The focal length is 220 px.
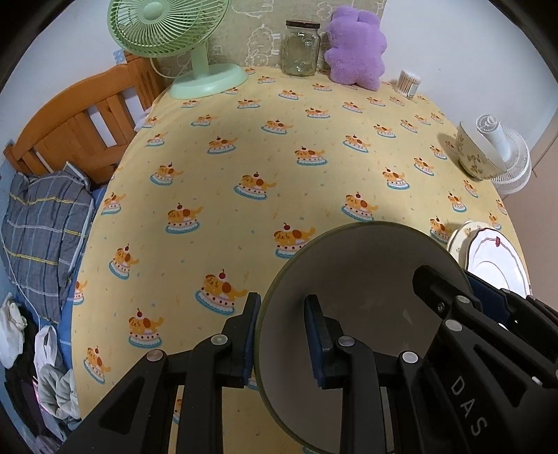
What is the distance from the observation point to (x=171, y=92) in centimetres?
32.7

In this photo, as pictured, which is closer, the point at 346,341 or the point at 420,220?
the point at 346,341

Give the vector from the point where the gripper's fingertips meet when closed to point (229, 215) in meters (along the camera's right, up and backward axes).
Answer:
(-0.051, 0.062, -0.077)

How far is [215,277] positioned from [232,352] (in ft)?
0.377

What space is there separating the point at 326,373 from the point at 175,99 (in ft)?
1.561

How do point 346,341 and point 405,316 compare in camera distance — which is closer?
point 346,341

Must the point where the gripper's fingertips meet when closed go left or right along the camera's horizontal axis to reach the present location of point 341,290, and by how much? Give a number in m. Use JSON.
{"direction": "right", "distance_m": 0.037}

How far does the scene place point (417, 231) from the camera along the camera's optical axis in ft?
0.341

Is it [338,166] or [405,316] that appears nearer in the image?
[405,316]

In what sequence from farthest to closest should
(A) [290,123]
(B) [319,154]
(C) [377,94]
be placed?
(C) [377,94] > (A) [290,123] > (B) [319,154]

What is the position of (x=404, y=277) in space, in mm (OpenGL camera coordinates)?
(76, -21, -117)

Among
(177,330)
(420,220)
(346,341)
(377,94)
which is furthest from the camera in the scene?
(377,94)

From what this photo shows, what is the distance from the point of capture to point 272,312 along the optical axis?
97 mm

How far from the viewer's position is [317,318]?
0.302ft

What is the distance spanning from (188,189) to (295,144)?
0.475ft

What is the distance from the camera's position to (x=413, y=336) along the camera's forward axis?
0.365 feet

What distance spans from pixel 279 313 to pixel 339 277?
1.71 inches

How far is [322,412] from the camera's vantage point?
9.2cm

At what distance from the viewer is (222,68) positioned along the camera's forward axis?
34.8 centimetres

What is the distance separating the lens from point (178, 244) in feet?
0.628

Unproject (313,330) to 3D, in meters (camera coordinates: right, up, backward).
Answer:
(0.014, -0.037, -0.086)

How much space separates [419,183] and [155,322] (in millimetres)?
352

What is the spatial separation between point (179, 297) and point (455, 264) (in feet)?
0.685

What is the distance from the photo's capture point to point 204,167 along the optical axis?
23.5cm

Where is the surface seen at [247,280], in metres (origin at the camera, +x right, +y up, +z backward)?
(-0.029, -0.032, -0.181)

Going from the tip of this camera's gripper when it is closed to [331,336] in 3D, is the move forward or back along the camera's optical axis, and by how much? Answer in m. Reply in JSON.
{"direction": "back", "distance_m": 0.050}

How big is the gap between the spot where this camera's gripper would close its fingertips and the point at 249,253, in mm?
72
